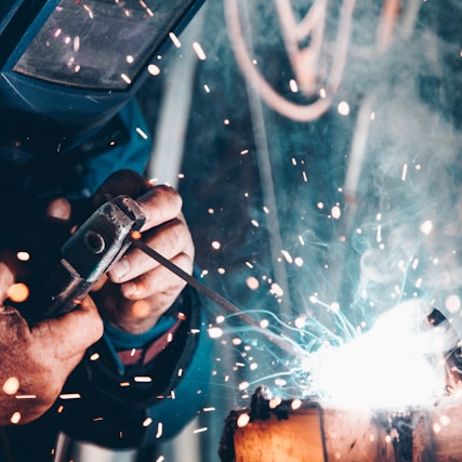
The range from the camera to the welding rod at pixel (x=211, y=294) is 549 millimetres.
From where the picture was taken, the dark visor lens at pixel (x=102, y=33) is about 565 millimetres away.
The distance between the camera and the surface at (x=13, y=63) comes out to 552 millimetres.
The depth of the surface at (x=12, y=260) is 532 millimetres.
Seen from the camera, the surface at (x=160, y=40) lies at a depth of 595 millimetres.
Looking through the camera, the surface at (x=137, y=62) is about 602 millimetres away.
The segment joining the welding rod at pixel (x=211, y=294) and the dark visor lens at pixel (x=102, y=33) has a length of 171 millimetres.
